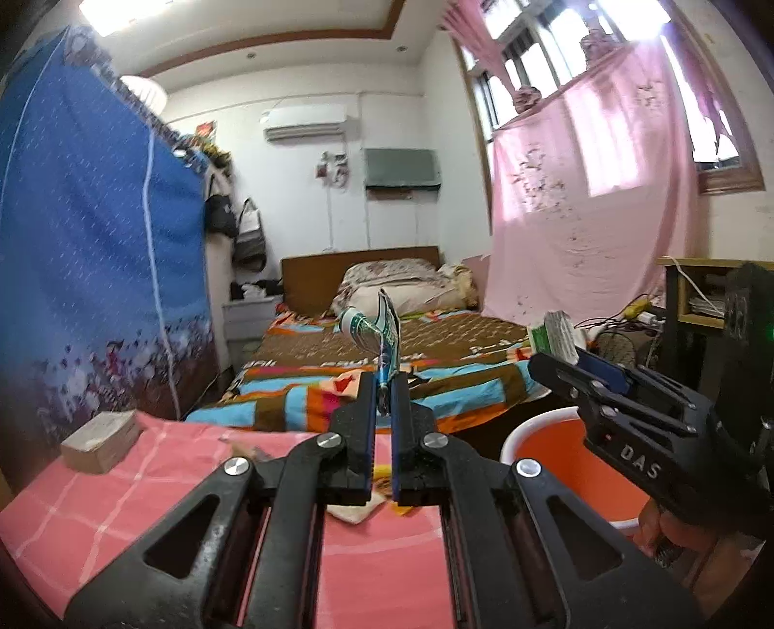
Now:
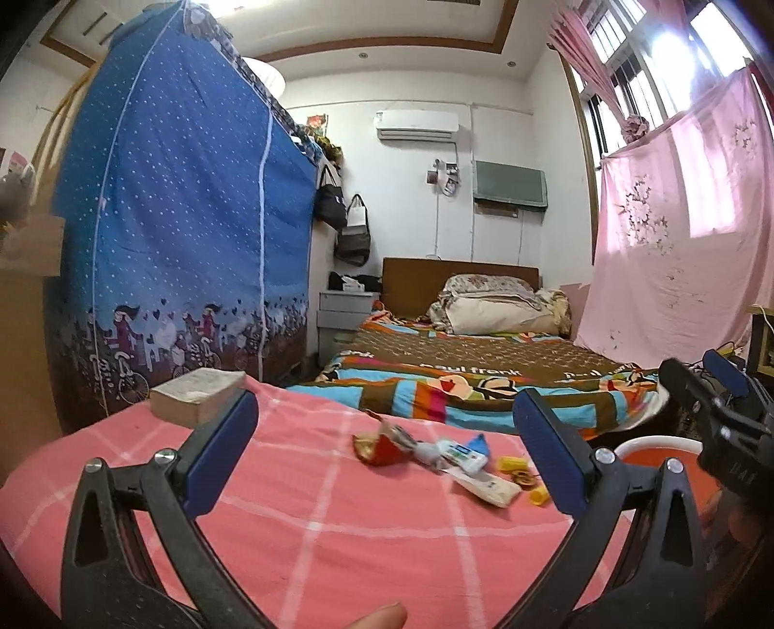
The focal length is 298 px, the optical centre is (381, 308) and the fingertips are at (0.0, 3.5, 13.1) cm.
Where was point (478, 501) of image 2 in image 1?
[334, 520]
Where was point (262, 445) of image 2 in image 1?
[151, 481]
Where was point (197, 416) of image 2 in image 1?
[98, 462]
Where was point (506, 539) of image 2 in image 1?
[364, 556]
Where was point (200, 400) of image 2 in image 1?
[95, 448]
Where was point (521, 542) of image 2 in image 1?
[379, 559]
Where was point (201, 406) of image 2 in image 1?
[98, 453]
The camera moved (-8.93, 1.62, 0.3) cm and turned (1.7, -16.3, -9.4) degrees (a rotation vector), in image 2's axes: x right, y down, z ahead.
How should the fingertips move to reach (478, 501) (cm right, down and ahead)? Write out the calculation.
Same point in image 1: (334, 520)
Lens distortion: too large to triangulate
Estimated depth ≈ 19.8 cm
Right of the camera ≈ 8.0 cm
Down from the camera ≈ 15.9 cm
Offset = (right, down, depth) - fingertips = (8.0, 15.9, 19.8) - (0.0, 3.5, 13.1) = (8.0, 12.4, 6.7) cm
Between the fingers? no
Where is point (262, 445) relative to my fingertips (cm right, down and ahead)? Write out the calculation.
Same point in image 1: (151, 481)
Lens distortion: too large to triangulate
Estimated depth ≈ 26.6 cm
Right of the camera ≈ -12.2 cm
Down from the camera ≈ 14.2 cm
Offset = (right, down, depth) - fingertips = (-12.2, 14.2, 26.6) - (0.0, 3.5, 13.1) = (-12.2, 10.7, 13.5) cm
Between the fingers? no
